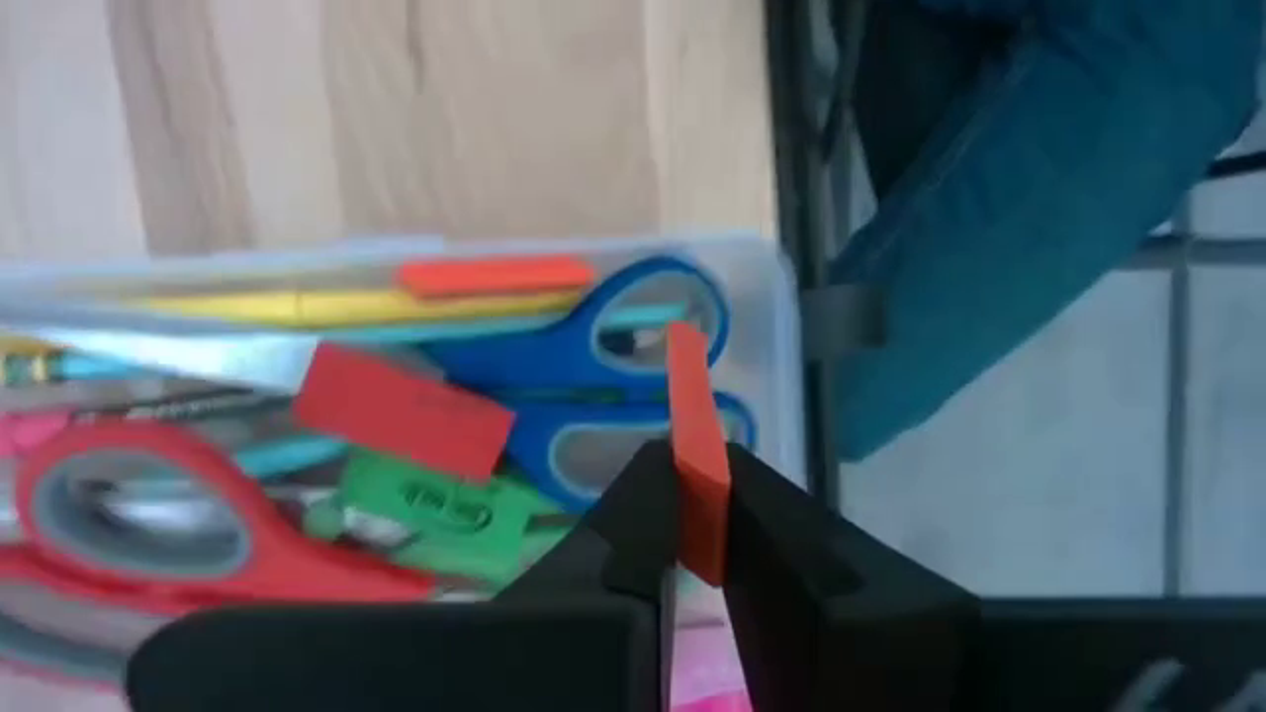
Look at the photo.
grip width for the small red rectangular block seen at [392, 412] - 0.8 in
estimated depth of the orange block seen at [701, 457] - 3.7 in
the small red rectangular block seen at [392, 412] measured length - 2.0 in
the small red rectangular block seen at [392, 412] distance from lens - 6.1 in
